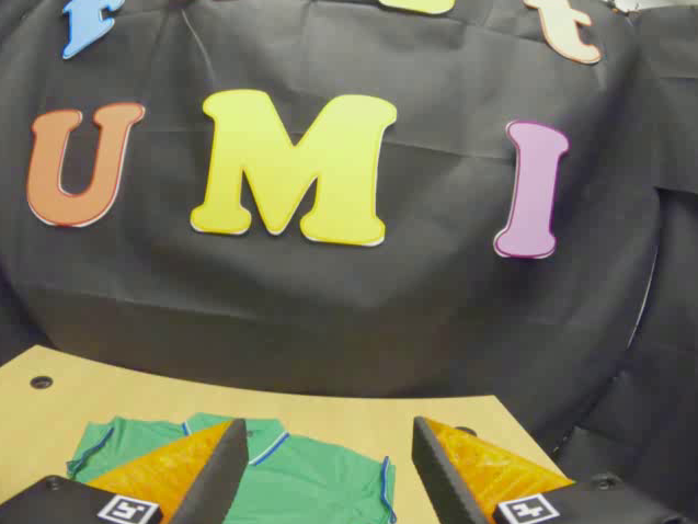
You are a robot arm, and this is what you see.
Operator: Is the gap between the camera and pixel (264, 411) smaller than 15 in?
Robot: no
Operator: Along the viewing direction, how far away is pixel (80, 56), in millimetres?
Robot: ~498 mm
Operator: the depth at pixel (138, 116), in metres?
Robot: ~0.560 m
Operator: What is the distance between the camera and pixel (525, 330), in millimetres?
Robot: ~689 mm
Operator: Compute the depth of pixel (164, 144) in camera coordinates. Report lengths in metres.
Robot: ~0.574 m
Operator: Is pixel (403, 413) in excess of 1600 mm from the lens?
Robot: no
